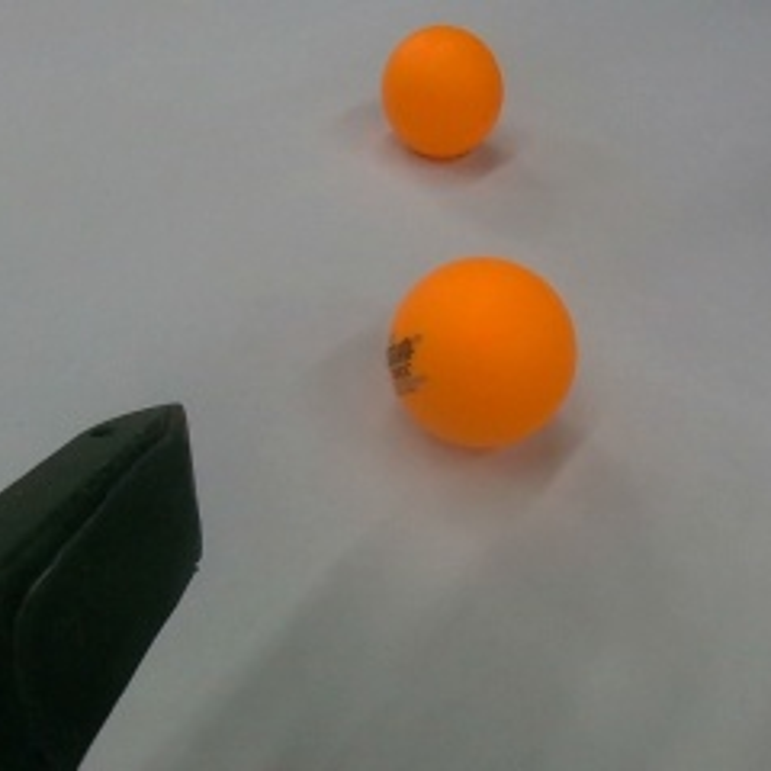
Q: Edge to edge, how wide is the orange ball @ column 483, row 332? Use mm.
A: Around 36 millimeters
